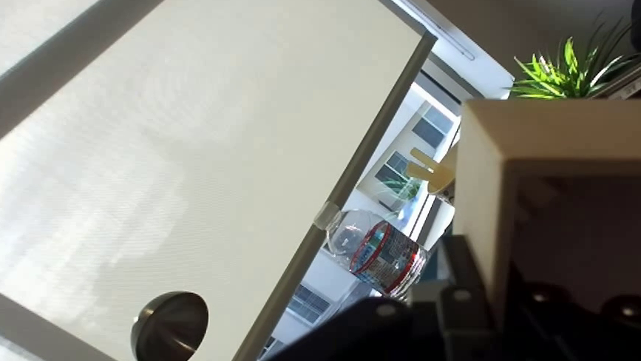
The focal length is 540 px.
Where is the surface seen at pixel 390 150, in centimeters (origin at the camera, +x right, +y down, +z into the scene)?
(28.2, -11.9, 215.5)

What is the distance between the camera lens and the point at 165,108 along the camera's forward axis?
1.442m

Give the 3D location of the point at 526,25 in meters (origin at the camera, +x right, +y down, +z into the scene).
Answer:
(0.794, -0.599, 2.056)

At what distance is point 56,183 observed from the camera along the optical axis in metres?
1.266

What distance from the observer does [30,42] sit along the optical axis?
1.387 metres

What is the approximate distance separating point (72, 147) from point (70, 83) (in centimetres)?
17.0

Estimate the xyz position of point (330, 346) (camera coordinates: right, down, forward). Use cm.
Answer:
(0.2, 3.3, 10.6)

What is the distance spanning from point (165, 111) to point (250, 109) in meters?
0.222

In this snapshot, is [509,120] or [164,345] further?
[164,345]

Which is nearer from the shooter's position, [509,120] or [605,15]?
[509,120]

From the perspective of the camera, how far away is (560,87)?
1647 millimetres

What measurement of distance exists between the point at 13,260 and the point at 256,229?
516mm

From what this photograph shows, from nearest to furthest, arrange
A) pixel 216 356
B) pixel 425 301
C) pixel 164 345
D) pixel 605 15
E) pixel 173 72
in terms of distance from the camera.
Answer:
1. pixel 425 301
2. pixel 164 345
3. pixel 216 356
4. pixel 173 72
5. pixel 605 15

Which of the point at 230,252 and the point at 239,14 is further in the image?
the point at 239,14

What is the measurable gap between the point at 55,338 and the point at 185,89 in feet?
2.229

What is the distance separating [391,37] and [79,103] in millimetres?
1010

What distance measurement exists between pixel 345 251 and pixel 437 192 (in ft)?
0.384

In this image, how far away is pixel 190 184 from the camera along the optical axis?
1383 mm

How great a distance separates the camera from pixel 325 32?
1.762 m

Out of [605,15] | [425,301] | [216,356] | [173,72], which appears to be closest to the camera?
[425,301]

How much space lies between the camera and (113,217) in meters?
1.283

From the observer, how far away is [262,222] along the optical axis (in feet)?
4.646

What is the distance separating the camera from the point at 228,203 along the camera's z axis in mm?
1404
